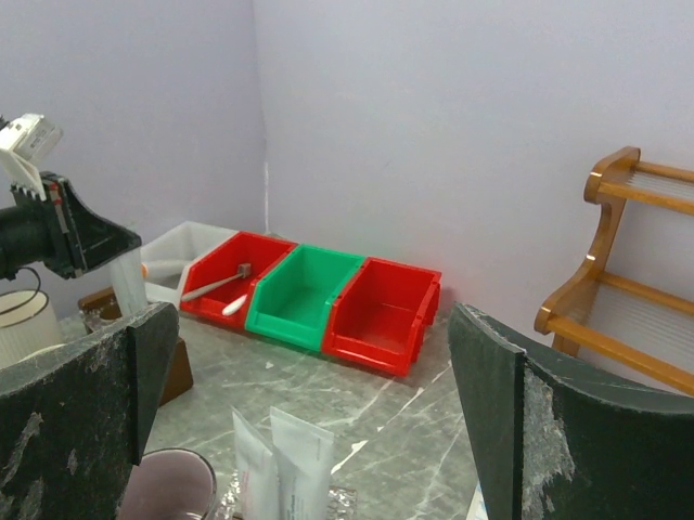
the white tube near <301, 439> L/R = left
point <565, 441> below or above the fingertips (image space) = below
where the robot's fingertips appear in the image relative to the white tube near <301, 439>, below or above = above
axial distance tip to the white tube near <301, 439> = 2.7 centimeters
